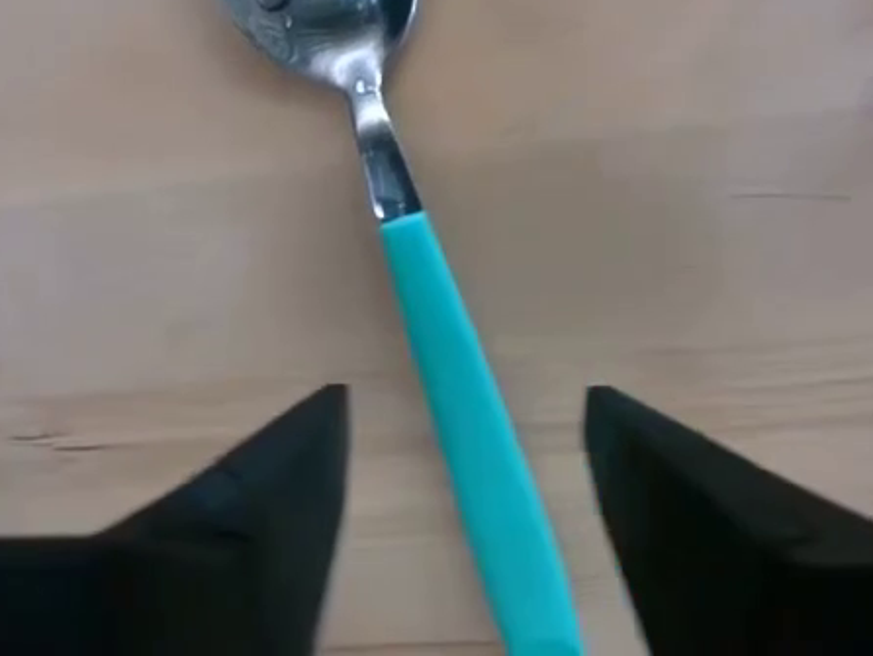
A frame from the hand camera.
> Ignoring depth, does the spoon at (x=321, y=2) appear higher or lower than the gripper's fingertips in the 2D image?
Higher
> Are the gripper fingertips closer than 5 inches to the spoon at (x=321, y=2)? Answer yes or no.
Yes
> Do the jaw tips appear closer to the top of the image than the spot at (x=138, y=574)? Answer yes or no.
Yes
